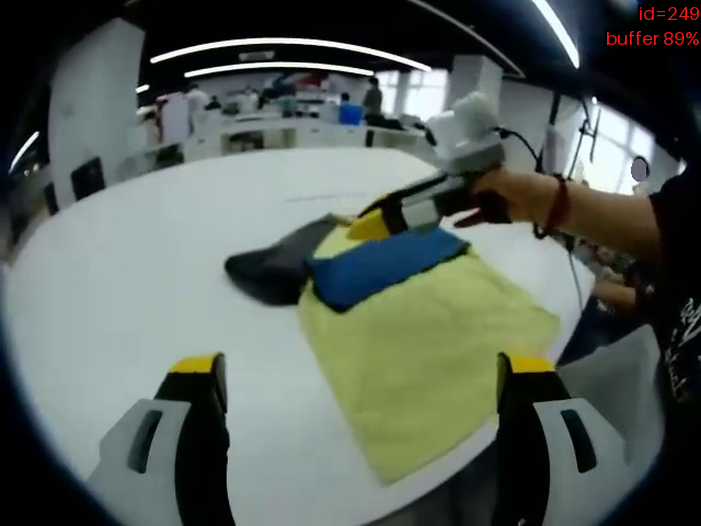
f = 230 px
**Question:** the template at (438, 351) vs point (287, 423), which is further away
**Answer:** The template at (438, 351)

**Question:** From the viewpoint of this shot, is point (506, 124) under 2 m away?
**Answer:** No

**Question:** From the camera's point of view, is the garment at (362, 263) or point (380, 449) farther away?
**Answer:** The garment at (362, 263)

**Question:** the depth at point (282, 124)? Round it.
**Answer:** 2.10 m

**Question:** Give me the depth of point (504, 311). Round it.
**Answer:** 0.30 m

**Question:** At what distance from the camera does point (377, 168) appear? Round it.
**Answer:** 0.83 m

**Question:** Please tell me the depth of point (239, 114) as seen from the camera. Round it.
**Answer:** 4.28 m

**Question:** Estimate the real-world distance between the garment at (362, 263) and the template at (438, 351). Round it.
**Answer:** 0.17 m

